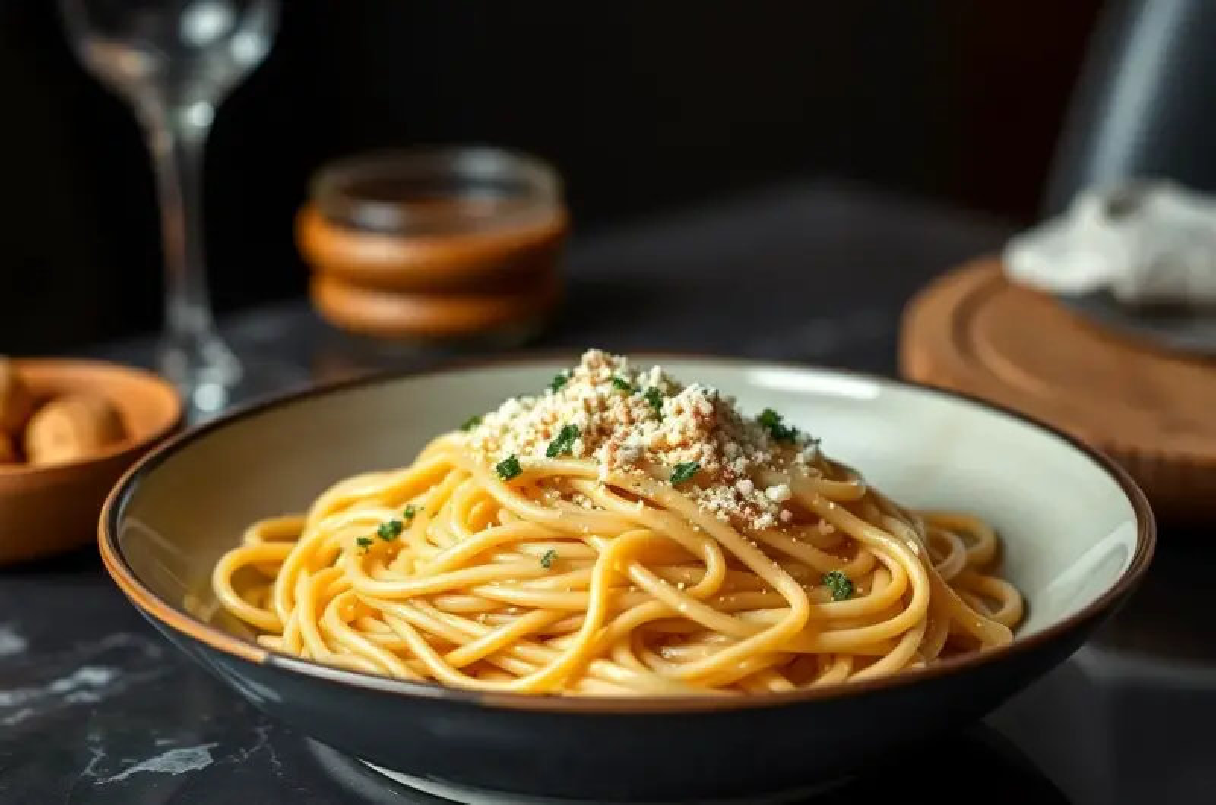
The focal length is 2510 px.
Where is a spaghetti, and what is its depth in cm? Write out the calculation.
Location: (620, 558)
Endpoints: (225, 558), (997, 558)
Size in pixels = 997 - 225 = 772 px
Actual size: about 17.6 cm
Depth = focal length * actual size / size in pixels = 2510 * 17.6 / 772 = 57.2 cm
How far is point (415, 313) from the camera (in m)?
0.866
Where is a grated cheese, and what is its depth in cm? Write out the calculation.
Location: (651, 435)
Endpoints: (505, 401), (812, 468)
Size in pixels = sqrt((812 - 505)^2 + (468 - 401)^2) = 314 px
Actual size: about 7.2 cm
Depth = focal length * actual size / size in pixels = 2510 * 7.2 / 314 = 57.6 cm
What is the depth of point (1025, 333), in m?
0.799
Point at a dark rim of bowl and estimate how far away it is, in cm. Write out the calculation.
Location: (593, 700)
Endpoints: (107, 556), (1140, 571)
Size in pixels = sqrt((1140 - 107)^2 + (571 - 556)^2) = 1033 px
Actual size: about 21.4 cm
Depth = focal length * actual size / size in pixels = 2510 * 21.4 / 1033 = 52.0 cm
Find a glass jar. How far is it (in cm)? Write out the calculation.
Location: (437, 245)
Endpoints: (297, 242), (561, 245)
Size in pixels = sqrt((561 - 297)^2 + (245 - 242)^2) = 264 px
Actual size: about 9.3 cm
Depth = focal length * actual size / size in pixels = 2510 * 9.3 / 264 = 88.4 cm
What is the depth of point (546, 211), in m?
0.895
